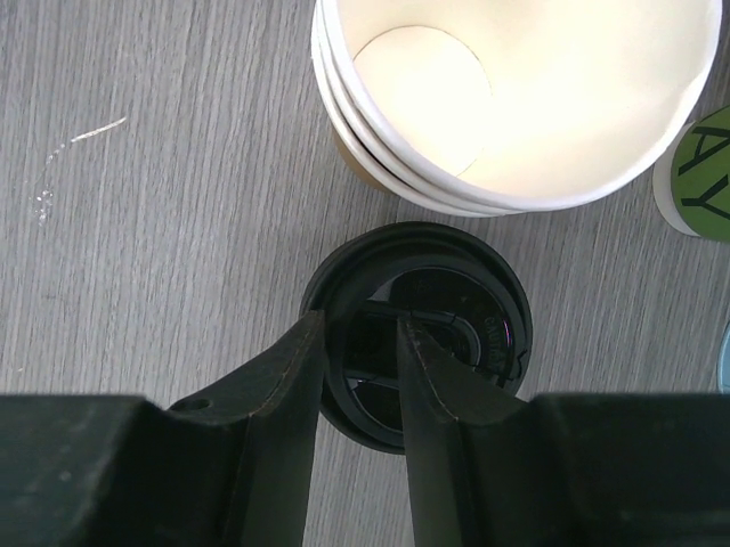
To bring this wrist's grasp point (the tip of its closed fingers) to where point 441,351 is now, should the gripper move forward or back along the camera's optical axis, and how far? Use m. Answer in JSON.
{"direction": "back", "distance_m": 0.042}

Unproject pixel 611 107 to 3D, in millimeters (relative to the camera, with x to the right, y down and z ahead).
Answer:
(63, -43, 114)

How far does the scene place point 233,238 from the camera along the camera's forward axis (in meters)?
0.198

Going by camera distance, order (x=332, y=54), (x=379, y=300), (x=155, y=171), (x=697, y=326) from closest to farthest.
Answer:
(x=332, y=54) → (x=379, y=300) → (x=155, y=171) → (x=697, y=326)

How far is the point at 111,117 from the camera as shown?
18.6 cm

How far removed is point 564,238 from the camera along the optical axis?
8.79 inches

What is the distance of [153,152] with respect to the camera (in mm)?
190

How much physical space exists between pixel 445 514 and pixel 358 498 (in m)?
0.169

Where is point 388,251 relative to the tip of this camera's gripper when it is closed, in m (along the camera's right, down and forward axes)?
(0.010, -0.025, 0.006)

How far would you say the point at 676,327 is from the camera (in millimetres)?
239

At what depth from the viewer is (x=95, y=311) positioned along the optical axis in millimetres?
192

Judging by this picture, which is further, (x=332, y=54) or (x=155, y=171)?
(x=155, y=171)

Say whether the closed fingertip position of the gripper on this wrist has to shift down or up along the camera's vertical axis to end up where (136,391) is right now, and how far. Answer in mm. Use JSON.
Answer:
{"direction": "down", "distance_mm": 35}

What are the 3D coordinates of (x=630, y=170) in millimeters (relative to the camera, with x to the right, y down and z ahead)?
(57, -22, 97)

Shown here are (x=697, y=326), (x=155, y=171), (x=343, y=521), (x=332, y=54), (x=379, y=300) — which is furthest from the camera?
(x=697, y=326)

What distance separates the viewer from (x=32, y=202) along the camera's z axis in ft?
0.604

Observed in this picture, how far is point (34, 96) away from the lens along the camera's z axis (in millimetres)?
181

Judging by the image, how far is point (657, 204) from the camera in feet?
0.749

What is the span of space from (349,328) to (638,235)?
0.172m

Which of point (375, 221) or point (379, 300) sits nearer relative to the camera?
point (379, 300)

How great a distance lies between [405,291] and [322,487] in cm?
12.1

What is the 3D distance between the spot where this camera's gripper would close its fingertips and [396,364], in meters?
0.019

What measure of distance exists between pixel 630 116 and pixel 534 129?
0.038 m

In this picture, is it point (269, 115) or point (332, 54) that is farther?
point (269, 115)

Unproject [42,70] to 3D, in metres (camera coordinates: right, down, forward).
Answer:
(-0.132, -0.083, 0.181)

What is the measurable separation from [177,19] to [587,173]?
17.7cm

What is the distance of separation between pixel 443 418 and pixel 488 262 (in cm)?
10.7
